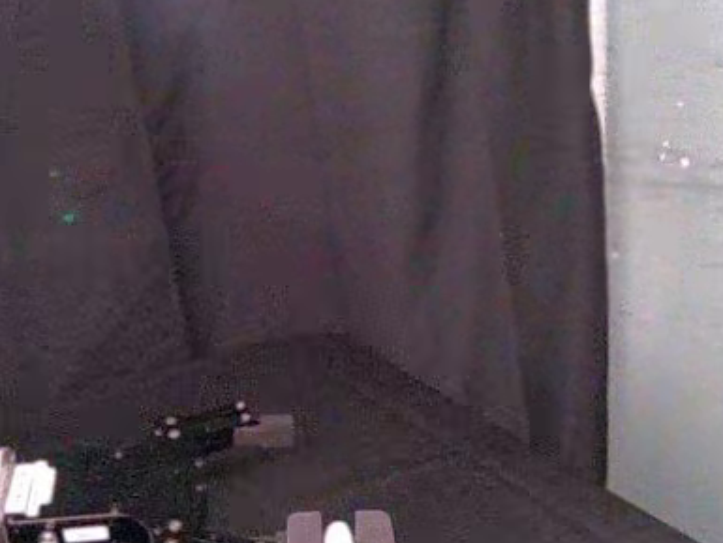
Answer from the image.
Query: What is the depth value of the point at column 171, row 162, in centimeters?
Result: around 79.2 centimeters
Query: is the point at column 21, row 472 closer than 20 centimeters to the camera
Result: no
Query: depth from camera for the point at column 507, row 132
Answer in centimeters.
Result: around 86.2 centimeters
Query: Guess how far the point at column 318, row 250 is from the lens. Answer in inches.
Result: around 34.8 inches
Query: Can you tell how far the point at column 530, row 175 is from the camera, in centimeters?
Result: around 87.0 centimeters
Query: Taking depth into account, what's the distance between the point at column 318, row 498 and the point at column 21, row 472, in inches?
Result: around 10.0 inches
